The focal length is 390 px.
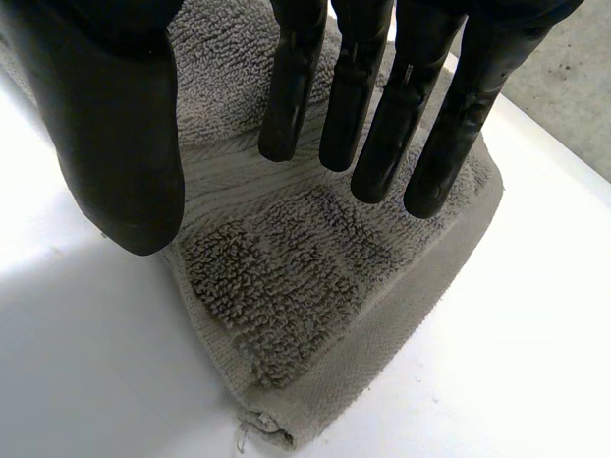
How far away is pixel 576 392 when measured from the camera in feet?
0.568

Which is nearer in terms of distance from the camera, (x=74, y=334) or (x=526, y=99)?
(x=74, y=334)

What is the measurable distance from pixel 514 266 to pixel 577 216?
0.596ft

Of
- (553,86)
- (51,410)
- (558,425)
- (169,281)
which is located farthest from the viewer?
(553,86)

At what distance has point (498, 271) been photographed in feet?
0.677

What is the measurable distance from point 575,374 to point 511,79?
548 mm

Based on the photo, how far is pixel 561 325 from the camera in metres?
0.204

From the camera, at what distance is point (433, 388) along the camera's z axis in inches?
5.25

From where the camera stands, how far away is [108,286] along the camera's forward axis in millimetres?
106

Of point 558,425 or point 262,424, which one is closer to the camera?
point 262,424

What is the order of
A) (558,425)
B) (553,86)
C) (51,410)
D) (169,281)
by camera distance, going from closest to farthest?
(51,410), (169,281), (558,425), (553,86)

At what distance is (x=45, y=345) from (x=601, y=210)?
503 millimetres

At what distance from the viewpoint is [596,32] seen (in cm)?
52.5

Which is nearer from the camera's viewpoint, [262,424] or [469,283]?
[262,424]

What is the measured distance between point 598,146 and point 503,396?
573 mm

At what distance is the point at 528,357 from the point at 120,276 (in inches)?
6.69

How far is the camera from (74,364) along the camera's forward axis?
9.1 centimetres

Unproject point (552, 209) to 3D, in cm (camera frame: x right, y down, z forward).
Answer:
(20.4, -1.6, 32.0)

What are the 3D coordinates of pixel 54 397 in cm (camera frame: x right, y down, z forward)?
(-5.6, 3.8, 8.6)

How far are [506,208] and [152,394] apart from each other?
0.838 feet

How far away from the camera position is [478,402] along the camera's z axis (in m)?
0.140

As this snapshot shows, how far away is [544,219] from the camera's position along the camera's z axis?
295 mm

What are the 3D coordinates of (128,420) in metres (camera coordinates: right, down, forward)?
(-0.041, 0.044, 0.089)
